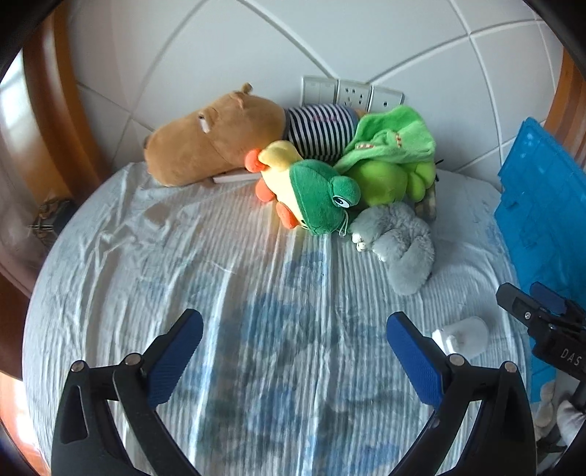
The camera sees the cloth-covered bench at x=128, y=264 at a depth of 0.308 m.
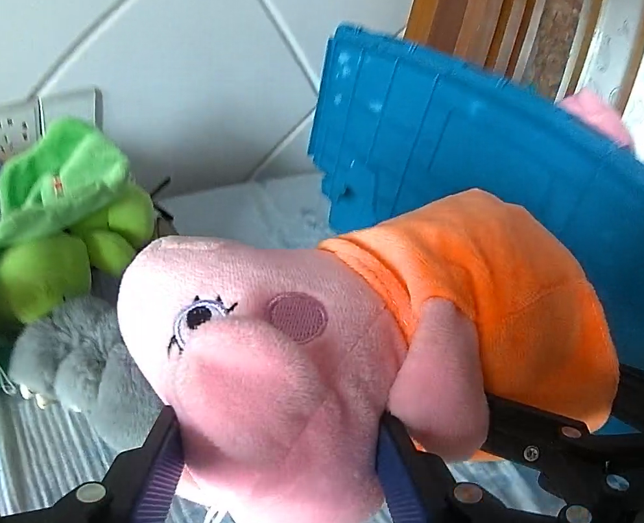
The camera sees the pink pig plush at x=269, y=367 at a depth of 0.097 m.
